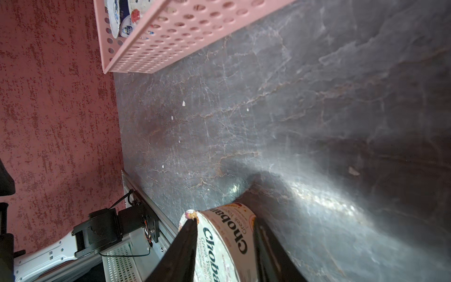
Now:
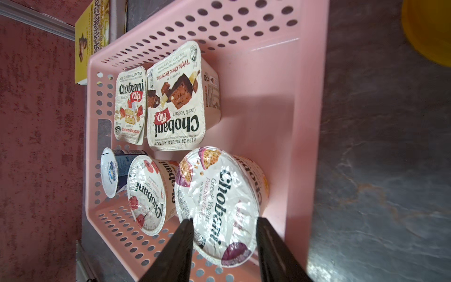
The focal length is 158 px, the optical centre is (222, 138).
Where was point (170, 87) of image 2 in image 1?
out of view
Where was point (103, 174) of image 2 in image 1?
[112, 24]
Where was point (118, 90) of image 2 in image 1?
out of view
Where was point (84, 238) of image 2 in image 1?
[125, 162]
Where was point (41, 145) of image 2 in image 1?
[79, 77]
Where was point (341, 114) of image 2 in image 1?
out of view
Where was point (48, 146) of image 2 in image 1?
[85, 79]
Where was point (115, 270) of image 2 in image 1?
[147, 168]
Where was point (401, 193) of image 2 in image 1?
out of view
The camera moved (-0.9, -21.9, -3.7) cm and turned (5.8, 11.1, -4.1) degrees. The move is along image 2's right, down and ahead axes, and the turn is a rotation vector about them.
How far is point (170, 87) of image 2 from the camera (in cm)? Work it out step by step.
Same point in image 1: out of view, so can't triangulate
Estimated depth ≈ 19.7 cm
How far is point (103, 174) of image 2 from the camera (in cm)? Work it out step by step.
Same point in image 1: (112, 24)
Lens distortion: small, but non-square pixels can throw off triangulation
Estimated depth ≈ 27.1 cm
